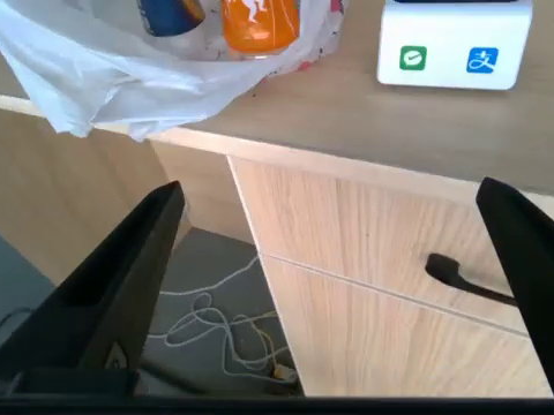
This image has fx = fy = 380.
far object point <186, 98> vs point <300, 281>: point <300, 281>
far object point <337, 348> vs point <95, 206>: point <95, 206>
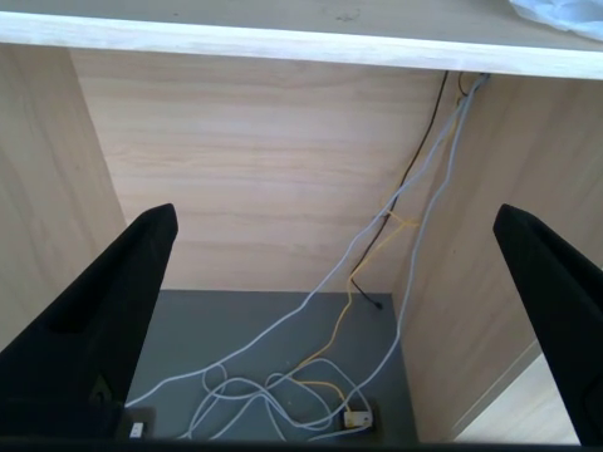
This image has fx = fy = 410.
far object point <103, 64> vs point <377, 426>: point <377, 426>
far object point <167, 392> vs point <503, 148>: point <167, 392>
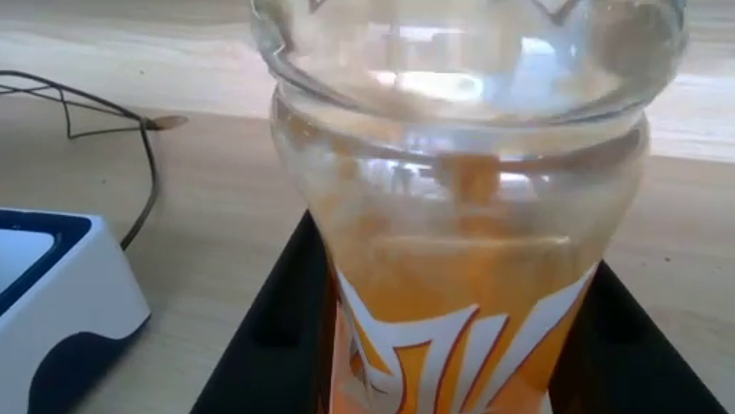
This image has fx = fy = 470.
far object point <89, 328> vs point <651, 164>: point <651, 164>
far object point <25, 39> vs point <702, 174>: point <25, 39>
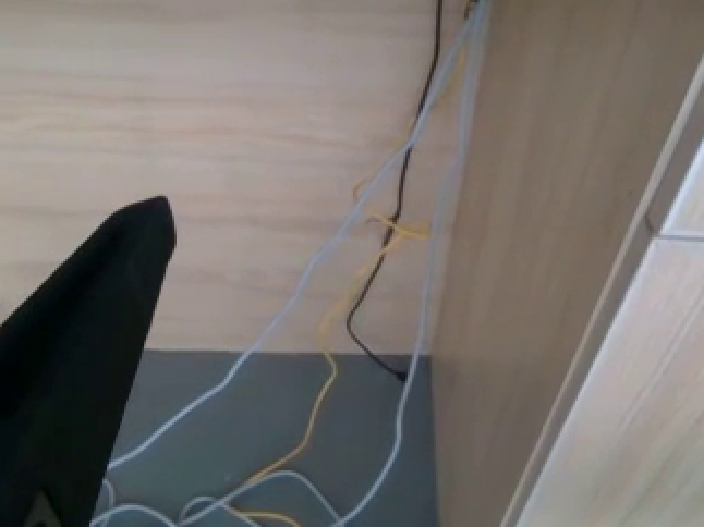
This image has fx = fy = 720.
far object point <674, 380> vs point <415, 81>: point <415, 81>
far object point <428, 497> vs point <613, 127>: point <428, 497>
